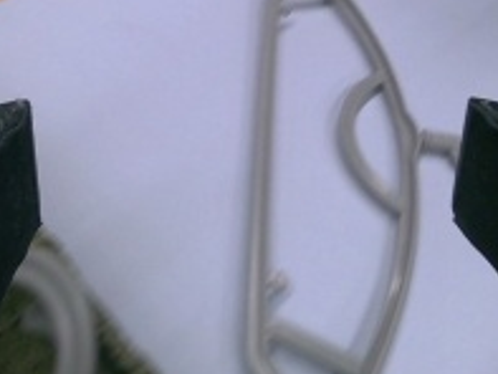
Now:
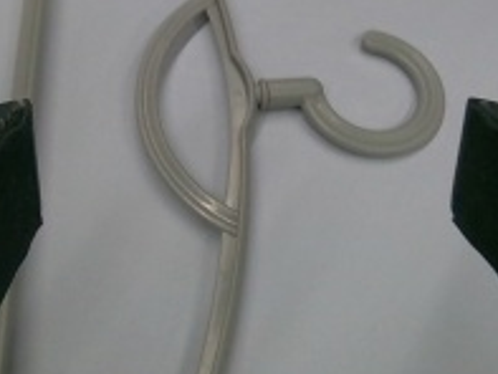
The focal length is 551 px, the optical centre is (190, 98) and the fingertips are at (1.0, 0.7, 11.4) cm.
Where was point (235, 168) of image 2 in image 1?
[406, 179]
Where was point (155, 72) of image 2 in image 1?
[349, 113]
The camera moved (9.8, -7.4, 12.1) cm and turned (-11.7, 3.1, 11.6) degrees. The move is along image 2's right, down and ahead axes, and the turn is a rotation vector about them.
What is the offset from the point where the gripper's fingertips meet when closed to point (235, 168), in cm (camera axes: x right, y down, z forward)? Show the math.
Match in image 1: (406, 179)
Lens distortion: small
Without the rotation = (406, 179) rotated by (11.7, -3.1, -11.6) degrees = (372, 25)
Shift in y = 25 - 168 = -143 px
Pixels from centre = 25 - 98 = -73 px
Depth = (focal length * move down - pixels from centre * move ahead) / shift = (551 * (-7.4) - (-73) * 12.1) / (-143) = (-4077.4 - (-883.3)) / (-143) = -3194.1 / (-143) = 22.3 cm
Right of the camera = (x - centre x) * depth / focal length = (235 - 190) * 22.3 / 551 = 1.8 cm
Down from the camera = (y - centre y) * depth / focal length = (168 - 98) * 22.3 / 551 = 2.8 cm
Offset = (right, down, depth) - fingertips = (1.8, 2.8, 22.3) - (1.0, 0.7, 11.4) = (0.8, 2.1, 10.9) cm
Between the fingers? no
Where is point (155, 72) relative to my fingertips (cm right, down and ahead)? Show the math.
Match in image 1: (349, 113)
Lens distortion: small
Without the rotation = (349, 113) rotated by (11.7, -3.1, -11.6) degrees = (309, -29)
Shift in x = 309 - 155 = 154 px
Pixels from centre = 309 - 190 = 119 px
Depth = (focal length * move right - pixels from centre * move ahead) / shift = (551 * 9.8 - 119 * 12.1) / 154 = (5399.8 - 1439.9) / 154 = 3959.9 / 154 = 25.7 cm
Right of the camera = (x - centre x) * depth / focal length = (155 - 190) * 25.7 / 551 = -1.6 cm
Down from the camera = (y - centre y) * depth / focal length = (72 - 98) * 25.7 / 551 = -1.2 cm
Offset = (right, down, depth) - fingertips = (-1.6, -1.2, 25.7) - (1.0, 0.7, 11.4) = (-2.6, -1.9, 14.3) cm
Between the fingers? no
